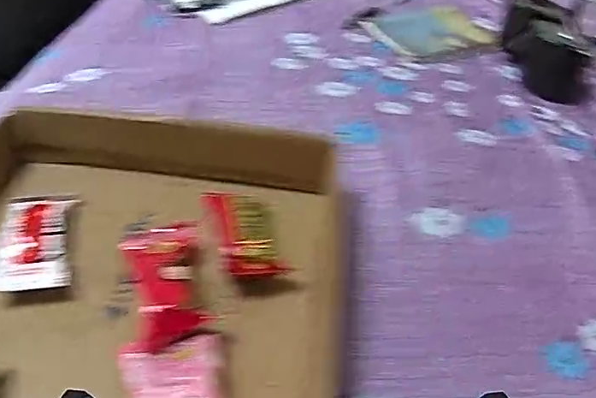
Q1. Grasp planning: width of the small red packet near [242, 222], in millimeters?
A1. 27mm

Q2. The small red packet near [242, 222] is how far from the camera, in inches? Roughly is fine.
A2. 10in

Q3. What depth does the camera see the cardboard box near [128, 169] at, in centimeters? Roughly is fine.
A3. 30cm

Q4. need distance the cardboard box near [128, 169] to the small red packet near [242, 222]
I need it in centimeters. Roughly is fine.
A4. 9cm

